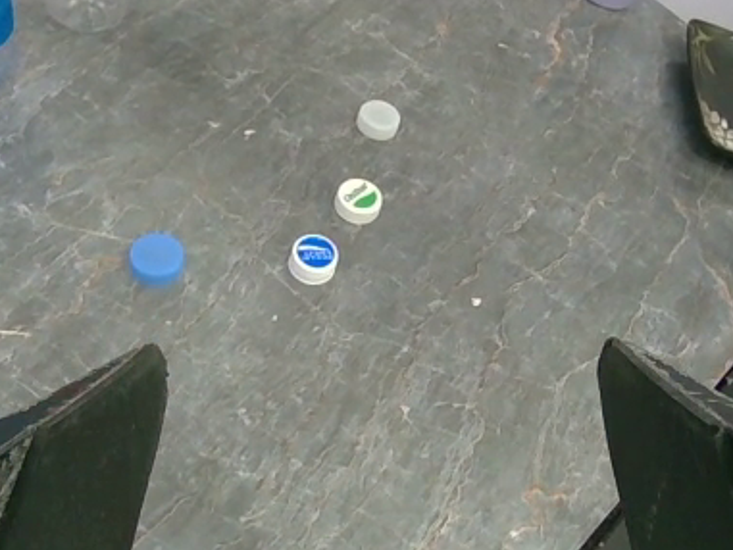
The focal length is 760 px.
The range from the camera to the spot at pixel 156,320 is 44.6 cm.
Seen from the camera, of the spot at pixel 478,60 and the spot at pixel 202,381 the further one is the spot at pixel 478,60.
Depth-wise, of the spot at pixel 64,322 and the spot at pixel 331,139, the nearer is the spot at pixel 64,322.
